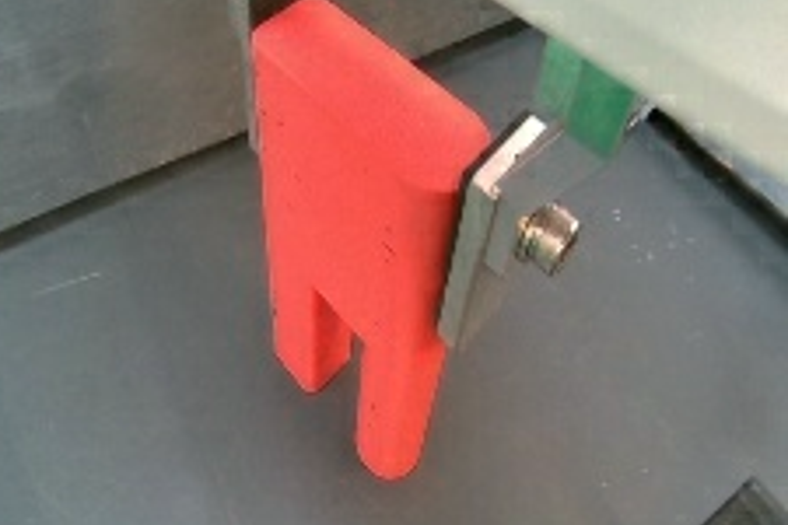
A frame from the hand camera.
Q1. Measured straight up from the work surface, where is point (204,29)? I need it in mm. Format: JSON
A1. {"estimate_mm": 36}

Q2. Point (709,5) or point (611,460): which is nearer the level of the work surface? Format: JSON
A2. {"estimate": "point (611,460)"}

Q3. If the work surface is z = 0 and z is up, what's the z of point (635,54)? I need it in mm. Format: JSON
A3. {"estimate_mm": 140}

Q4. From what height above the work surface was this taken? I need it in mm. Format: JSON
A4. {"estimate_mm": 176}

